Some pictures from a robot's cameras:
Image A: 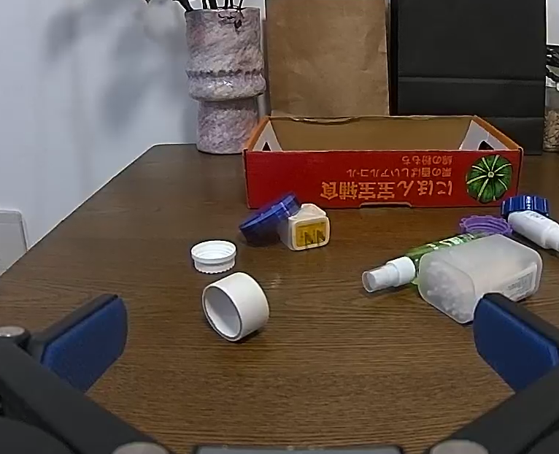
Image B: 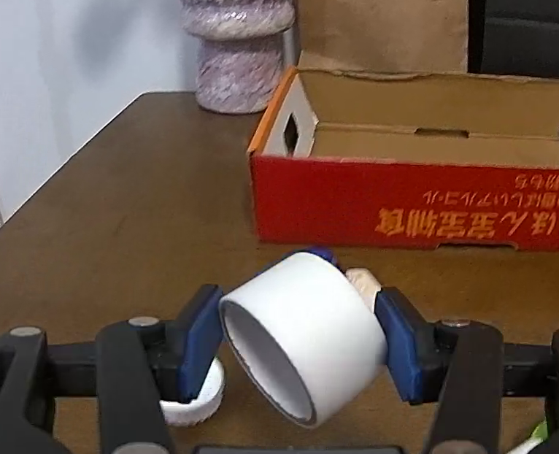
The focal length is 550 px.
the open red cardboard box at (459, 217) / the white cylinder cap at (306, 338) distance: 0.269 m
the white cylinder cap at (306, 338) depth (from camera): 0.125 m
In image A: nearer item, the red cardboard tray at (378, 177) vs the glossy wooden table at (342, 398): the glossy wooden table
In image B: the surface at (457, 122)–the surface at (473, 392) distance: 0.522 m
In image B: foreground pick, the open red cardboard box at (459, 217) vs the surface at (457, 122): the open red cardboard box at (459, 217)
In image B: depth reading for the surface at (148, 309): 0.338 m
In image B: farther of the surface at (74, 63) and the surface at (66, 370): the surface at (74, 63)
